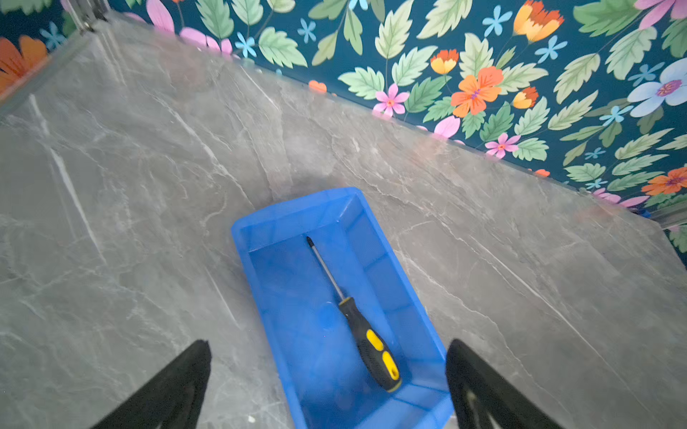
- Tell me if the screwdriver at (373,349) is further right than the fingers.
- yes
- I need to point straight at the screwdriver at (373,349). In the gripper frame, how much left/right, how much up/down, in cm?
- right: 4.5 cm, then down: 12.5 cm
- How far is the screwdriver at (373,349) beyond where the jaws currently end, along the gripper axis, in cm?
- 9.3 cm
